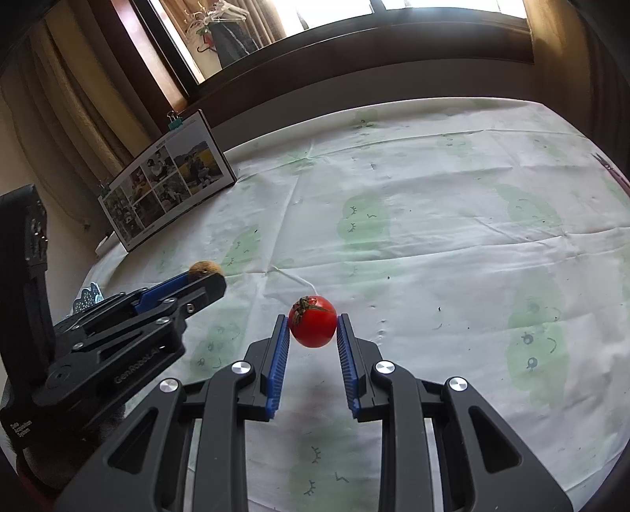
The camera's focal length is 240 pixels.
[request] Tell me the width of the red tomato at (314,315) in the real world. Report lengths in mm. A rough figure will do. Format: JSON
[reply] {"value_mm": 24}
